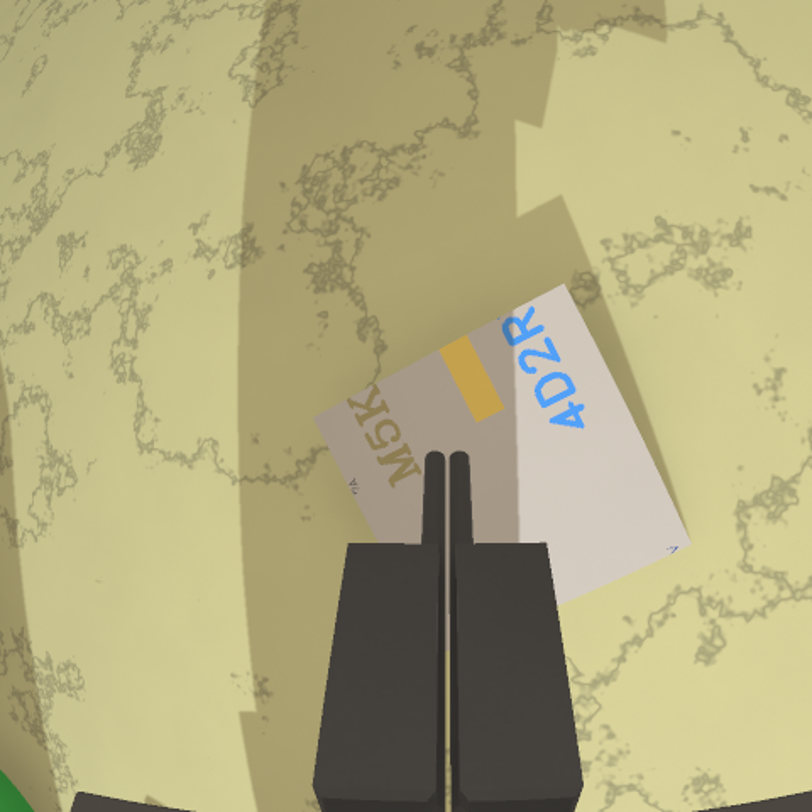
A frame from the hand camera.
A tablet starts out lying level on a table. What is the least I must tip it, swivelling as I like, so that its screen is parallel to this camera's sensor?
22°.
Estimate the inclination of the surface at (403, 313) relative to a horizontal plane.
0°.
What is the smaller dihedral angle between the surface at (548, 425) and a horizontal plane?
15°.
